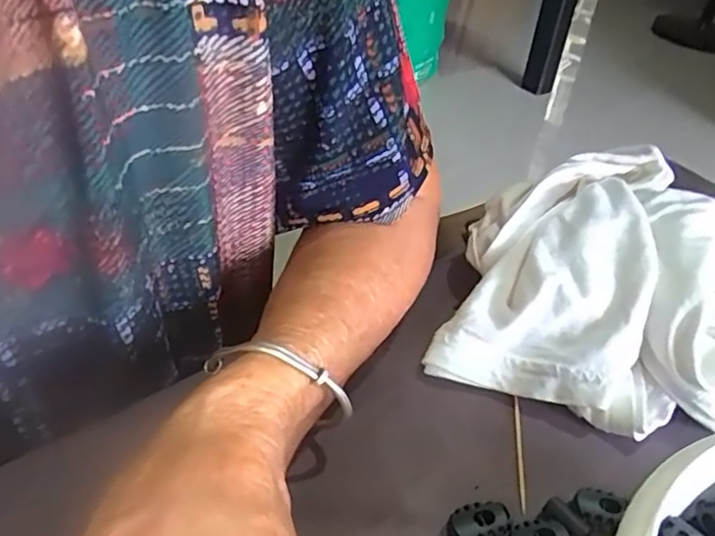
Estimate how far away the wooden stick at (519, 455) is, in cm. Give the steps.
Edges: (515, 396), (523, 515)
Physical span ≈ 5.2 cm
Span in the image = √((523 − 515)² + (515 − 396)²) = 119 px
Focal length ≈ 600 px
Distance = focal length × physical span ÷ span in the image = 600 × 5.2 ÷ 119 = 26.2 cm
